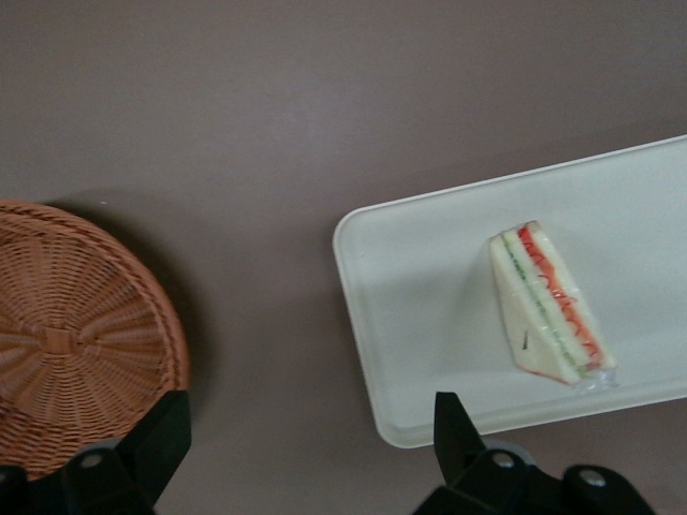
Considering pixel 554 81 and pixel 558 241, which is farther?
pixel 558 241

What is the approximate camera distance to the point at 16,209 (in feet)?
1.154

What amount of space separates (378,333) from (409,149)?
0.184m

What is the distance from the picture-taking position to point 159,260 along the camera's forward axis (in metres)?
0.417

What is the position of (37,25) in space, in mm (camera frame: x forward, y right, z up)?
(370, -275, 212)

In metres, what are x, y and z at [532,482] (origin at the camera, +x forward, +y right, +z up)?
(0.100, 0.045, -0.053)

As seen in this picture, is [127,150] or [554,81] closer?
[554,81]

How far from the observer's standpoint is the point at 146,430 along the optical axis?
11.8 cm

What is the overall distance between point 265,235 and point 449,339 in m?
0.214

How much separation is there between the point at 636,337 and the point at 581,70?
0.877ft

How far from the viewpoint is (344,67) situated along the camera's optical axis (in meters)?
0.371

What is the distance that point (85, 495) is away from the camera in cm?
9.0

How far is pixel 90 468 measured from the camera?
0.100 m

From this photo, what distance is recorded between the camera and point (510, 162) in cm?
38.6

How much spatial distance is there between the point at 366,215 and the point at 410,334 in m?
0.131

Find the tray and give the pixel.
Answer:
(429, 279)

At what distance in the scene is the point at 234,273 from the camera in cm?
41.9
